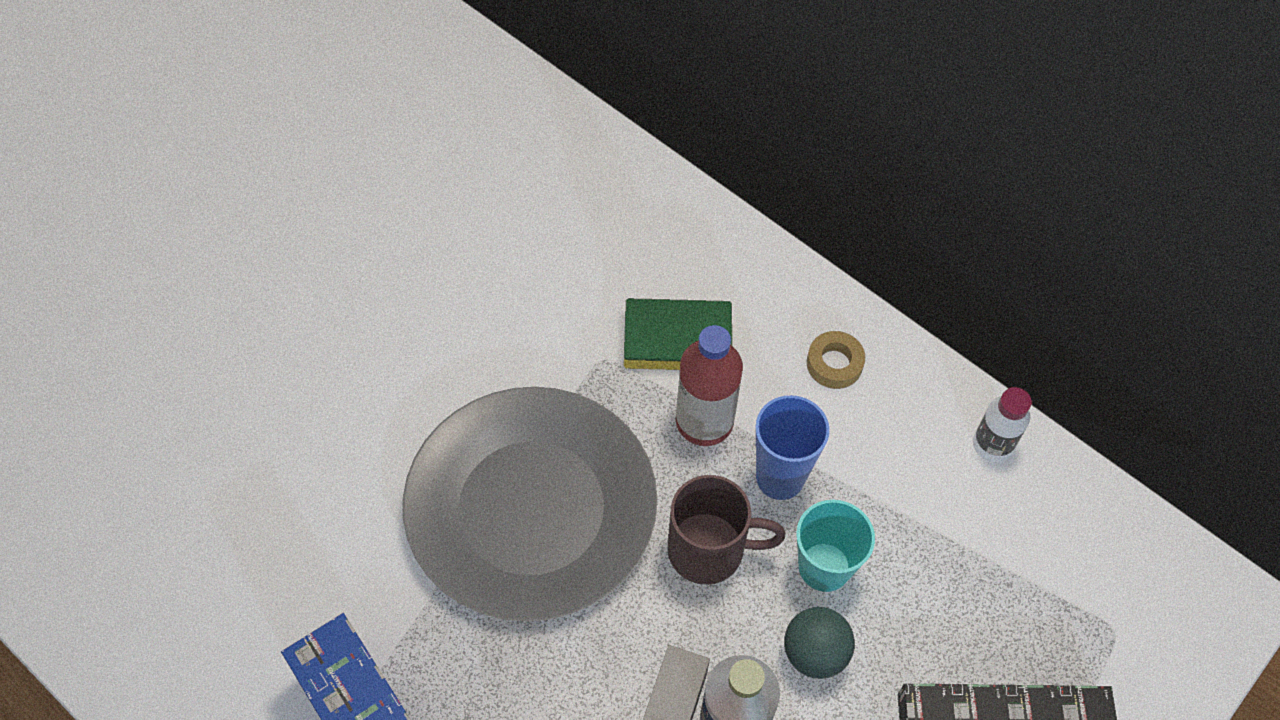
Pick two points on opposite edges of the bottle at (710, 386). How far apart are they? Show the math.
Actual span ≈ 5.8 cm
Opposite edges: (679, 383), (739, 389)
Span in pixels = √((739 - 679)² + (389 - 383)²) = 60 px
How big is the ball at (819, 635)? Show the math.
Actual span ≈ 6.5 cm
Opposite edges: (819, 607), (819, 678)
Span in pixels = 678 - 607 = 71 px
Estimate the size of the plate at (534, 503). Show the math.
Actual span ≈ 25.2 cm
Opposite edges: (403, 503), (656, 503)
Span in pixels = 656 - 403 = 253 px
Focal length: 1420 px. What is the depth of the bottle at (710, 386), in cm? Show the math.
Distance from the camera = focal length · actual span / span in pixels = 1420 · 5.8 / 60 = 137.3 cm
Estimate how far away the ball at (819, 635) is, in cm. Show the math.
Distance from the camera = focal length · actual span / span in pixels = 1420 · 6.5 / 71 = 130.0 cm
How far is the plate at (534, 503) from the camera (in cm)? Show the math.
Distance from the camera = focal length · actual span / span in pixels = 1420 · 25.2 / 253 = 141.4 cm
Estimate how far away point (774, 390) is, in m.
1.51
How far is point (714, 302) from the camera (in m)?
1.53
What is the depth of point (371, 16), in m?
1.76
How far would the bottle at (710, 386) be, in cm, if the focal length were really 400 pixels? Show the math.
Distance from the camera = focal length · actual span / span in pixels = 400 · 5.8 / 60 = 38.7 cm
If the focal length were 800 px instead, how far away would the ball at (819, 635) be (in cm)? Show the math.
Distance from the camera = focal length · actual span / span in pixels = 800 · 6.5 / 71 = 73.2 cm
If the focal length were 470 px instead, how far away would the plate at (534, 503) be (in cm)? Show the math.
Distance from the camera = focal length · actual span / span in pixels = 470 · 25.2 / 253 = 46.8 cm
